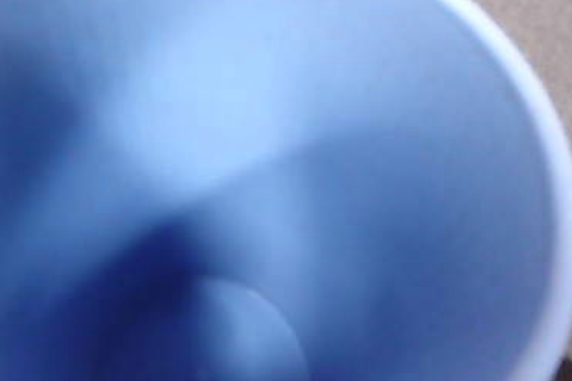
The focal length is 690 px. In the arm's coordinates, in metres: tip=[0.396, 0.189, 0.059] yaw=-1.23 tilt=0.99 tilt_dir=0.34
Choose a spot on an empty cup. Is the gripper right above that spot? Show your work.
Empty cup: at (190, 205)
Spot straight below the gripper: (182, 356)
Error right in the image ~ 0.001 m
Error up in the image ~ 0.021 m
Image right, in the arm's axes = (cos(yaw), sin(yaw)) = (cos(-1.23), sin(-1.23)) = (0.334, -0.942)
Image up, in the arm's axes = (-sin(yaw), cos(yaw)) = (0.942, 0.334)
Move = error right * image right + error up * image up = 0.001 * (0.334, -0.942) + 0.021 * (0.942, 0.334) = (0.020, 0.006) m
Goal = tip + move = (0.396, 0.189) + (0.020, 0.006) = (0.416, 0.195) m
Length of the move = sqrt(0.020**2 + 0.006**2) = 0.021 m
Lined up (within 0.02 m)? 0.021 >= 0.02, so no
